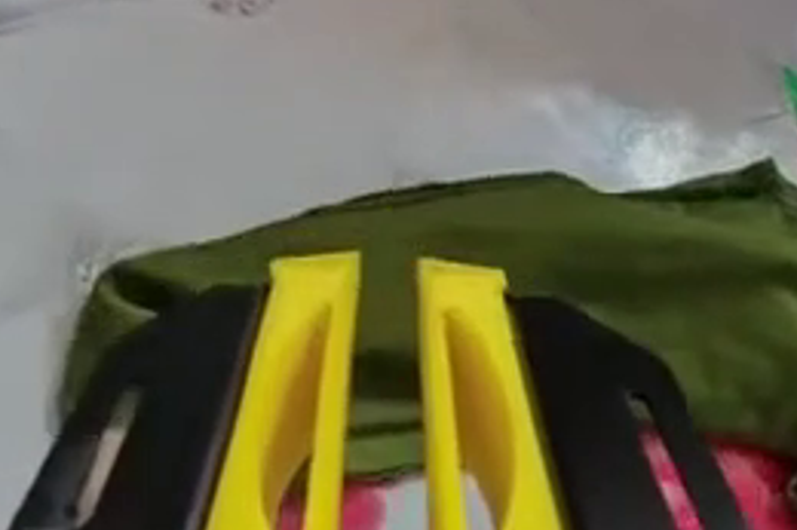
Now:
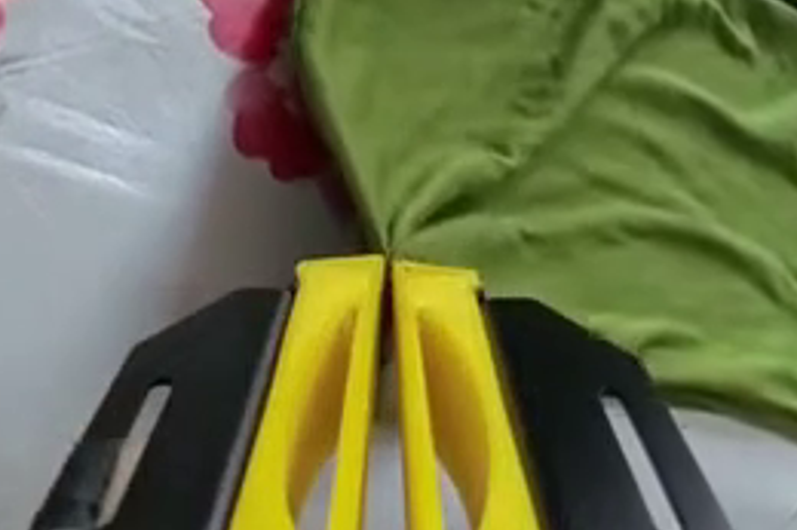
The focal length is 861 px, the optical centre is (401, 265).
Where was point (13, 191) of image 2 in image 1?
out of view
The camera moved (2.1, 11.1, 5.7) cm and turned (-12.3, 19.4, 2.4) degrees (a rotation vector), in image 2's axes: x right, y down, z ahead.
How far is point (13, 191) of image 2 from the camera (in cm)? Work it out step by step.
In image 1: out of view, so can't triangulate
Depth ≈ 26.1 cm
